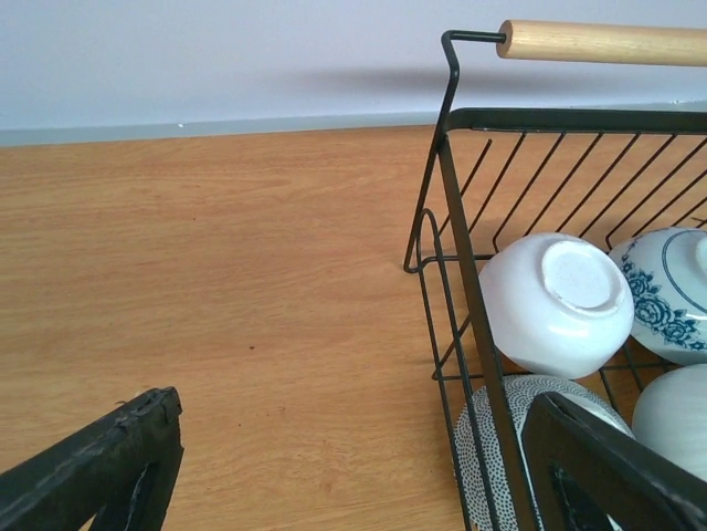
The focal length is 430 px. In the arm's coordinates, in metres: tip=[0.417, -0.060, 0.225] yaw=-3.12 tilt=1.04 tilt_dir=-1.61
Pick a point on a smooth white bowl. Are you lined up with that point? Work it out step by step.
Smooth white bowl: at (558, 303)
Where the gripper would land if it went straight down: (314, 500)
Error right in the image ≈ 0.148 m
Error up in the image ≈ 0.111 m
Image right, in the arm's axes = (cos(yaw), sin(yaw)) = (cos(-3.12), sin(-3.12)) = (-1.000, -0.022)
Image up, in the arm's axes = (-sin(yaw), cos(yaw)) = (0.022, -1.000)
Move = error right × image right + error up × image up = 0.148 × (-1.000, -0.022) + 0.111 × (0.022, -1.000) = (-0.146, -0.114) m
Goal = tip + move = (0.417, -0.060) + (-0.146, -0.114) = (0.271, -0.174) m
Distance to move = √((-0.146)² + (-0.114)²) = 0.185 m
Lined up (within 0.02 m)? 0.185 ≥ 0.02, so no
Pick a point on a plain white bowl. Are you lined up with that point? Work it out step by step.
Plain white bowl: at (668, 423)
Where the gripper would land if it went straight down: (314, 500)
Error right in the image ≈ 0.217 m
Error up in the image ≈ 0.043 m
Image right, in the arm's axes = (cos(yaw), sin(yaw)) = (cos(-3.12), sin(-3.12)) = (-1.000, -0.022)
Image up, in the arm's axes = (-sin(yaw), cos(yaw)) = (0.022, -1.000)
Move = error right × image right + error up × image up = 0.217 × (-1.000, -0.022) + 0.043 × (0.022, -1.000) = (-0.216, -0.048) m
Goal = tip + move = (0.417, -0.060) + (-0.216, -0.048) = (0.201, -0.108) m
Distance to move = √((-0.216)² + (-0.048)²) = 0.221 m
Lined up (within 0.02 m)? 0.221 ≥ 0.02, so no
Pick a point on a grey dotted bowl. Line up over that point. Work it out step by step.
Grey dotted bowl: at (521, 387)
Where the gripper would land if it went straight down: (314, 500)
Error right in the image ≈ 0.119 m
Error up in the image ≈ 0.058 m
Image right, in the arm's axes = (cos(yaw), sin(yaw)) = (cos(-3.12), sin(-3.12)) = (-1.000, -0.022)
Image up, in the arm's axes = (-sin(yaw), cos(yaw)) = (0.022, -1.000)
Move = error right × image right + error up × image up = 0.119 × (-1.000, -0.022) + 0.058 × (0.022, -1.000) = (-0.118, -0.061) m
Goal = tip + move = (0.417, -0.060) + (-0.118, -0.061) = (0.299, -0.121) m
Distance to move = √((-0.118)² + (-0.061)²) = 0.133 m
Lined up before the move (within 0.02 m)? 0.133 ≥ 0.02, so no
